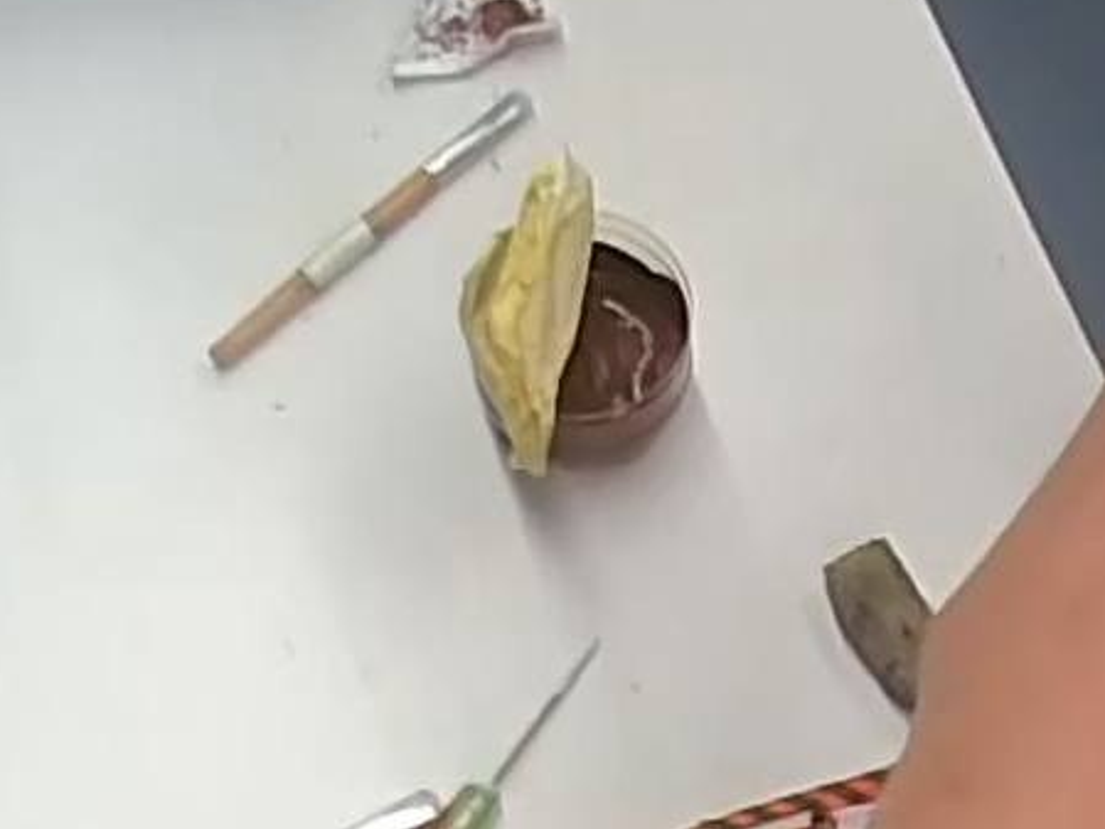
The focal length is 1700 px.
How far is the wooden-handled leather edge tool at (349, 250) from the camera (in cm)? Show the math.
Opposite edges: (211, 365), (528, 98)
Physical size parallel to the image plane ~ 12.9 cm
Size in the image = sqrt((528 - 211)**2 + (365 - 98)**2) = 414 px
Distance from the camera = focal length * physical size / size in the image = 1700 * 12.9 / 414 = 53.0 cm
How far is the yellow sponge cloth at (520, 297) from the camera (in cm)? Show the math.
Opposite edges: (572, 157), (507, 461)
Physical size parallel to the image plane ~ 8.3 cm
Size in the image = sqrt((572 - 507)**2 + (461 - 157)**2) = 311 px
Distance from the camera = focal length * physical size / size in the image = 1700 * 8.3 / 311 = 45.4 cm
